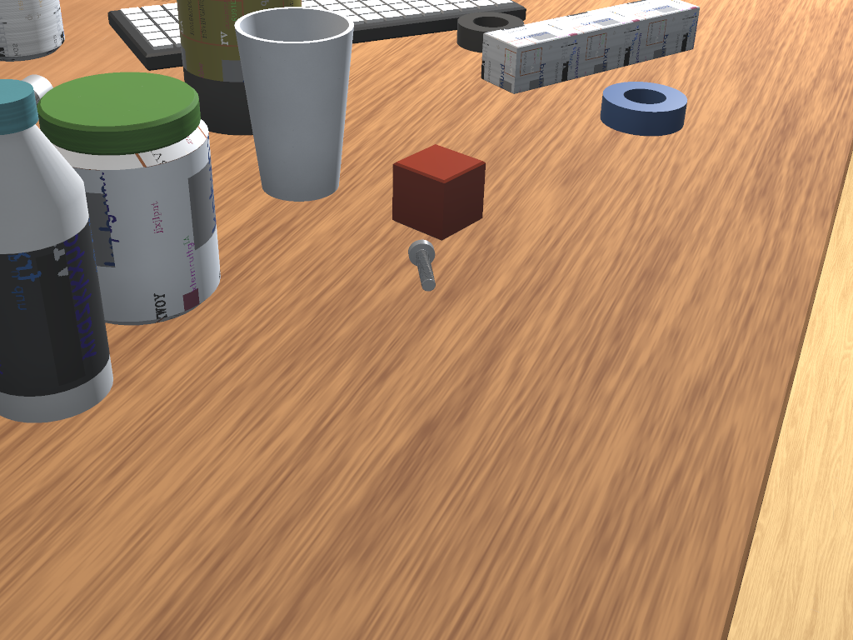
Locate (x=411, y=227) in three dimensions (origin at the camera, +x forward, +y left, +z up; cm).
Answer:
(68.1, 0.9, 5.7)

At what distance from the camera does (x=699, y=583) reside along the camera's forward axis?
0.434 m

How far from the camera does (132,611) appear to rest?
1.360ft

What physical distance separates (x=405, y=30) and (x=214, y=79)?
0.857 feet

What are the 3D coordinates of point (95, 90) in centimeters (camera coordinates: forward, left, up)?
(56.1, 16.7, 11.6)

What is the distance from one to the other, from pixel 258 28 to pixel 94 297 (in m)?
0.263

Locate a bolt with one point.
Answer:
(423, 262)

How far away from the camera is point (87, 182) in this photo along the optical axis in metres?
0.532

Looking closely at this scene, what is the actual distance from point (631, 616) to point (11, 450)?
0.277m

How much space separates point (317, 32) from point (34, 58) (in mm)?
332

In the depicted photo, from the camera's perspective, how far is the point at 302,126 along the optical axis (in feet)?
2.224

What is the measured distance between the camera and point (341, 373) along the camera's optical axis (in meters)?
0.549

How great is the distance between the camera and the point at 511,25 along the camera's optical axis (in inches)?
38.34

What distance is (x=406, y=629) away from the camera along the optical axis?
0.410 metres

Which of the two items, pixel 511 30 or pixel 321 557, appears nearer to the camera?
pixel 321 557

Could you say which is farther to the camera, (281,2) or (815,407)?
(815,407)

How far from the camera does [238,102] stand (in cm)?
78.6

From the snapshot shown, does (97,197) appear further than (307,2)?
No

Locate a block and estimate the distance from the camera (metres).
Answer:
(438,191), 0.654 metres
